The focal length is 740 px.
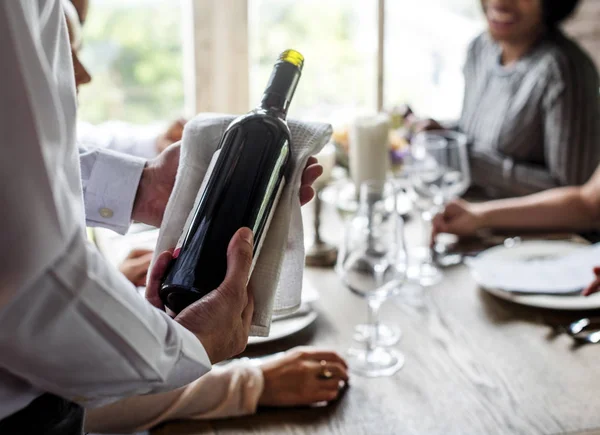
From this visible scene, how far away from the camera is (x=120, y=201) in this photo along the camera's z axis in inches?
40.5

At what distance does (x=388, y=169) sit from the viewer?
1753 millimetres

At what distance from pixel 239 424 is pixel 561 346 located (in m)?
0.49

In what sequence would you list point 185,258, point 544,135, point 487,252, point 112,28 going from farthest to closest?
point 112,28
point 544,135
point 487,252
point 185,258

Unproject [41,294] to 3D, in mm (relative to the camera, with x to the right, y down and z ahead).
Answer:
(-183, 55, 524)

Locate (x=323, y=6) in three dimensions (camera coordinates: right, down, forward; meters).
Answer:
(0.10, -0.88, 3.07)

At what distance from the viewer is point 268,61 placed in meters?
3.04

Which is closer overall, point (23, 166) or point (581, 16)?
point (23, 166)

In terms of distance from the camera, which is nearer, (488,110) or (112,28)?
(488,110)

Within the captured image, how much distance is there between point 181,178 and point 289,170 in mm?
126

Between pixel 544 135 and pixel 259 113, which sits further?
pixel 544 135

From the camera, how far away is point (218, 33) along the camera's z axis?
2.84 metres

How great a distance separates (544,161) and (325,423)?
158 centimetres

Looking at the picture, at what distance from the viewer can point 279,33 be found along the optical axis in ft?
9.92

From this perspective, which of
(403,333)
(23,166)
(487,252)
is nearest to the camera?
(23,166)

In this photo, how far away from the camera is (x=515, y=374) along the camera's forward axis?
1003 mm

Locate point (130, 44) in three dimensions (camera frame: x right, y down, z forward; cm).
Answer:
(-67, -68, 292)

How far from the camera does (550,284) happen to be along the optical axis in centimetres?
123

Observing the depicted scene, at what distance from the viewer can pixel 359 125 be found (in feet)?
5.43

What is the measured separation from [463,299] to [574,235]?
47 cm

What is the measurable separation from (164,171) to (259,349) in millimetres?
295

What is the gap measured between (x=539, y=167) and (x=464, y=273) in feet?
3.26

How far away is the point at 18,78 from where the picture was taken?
1.64 ft
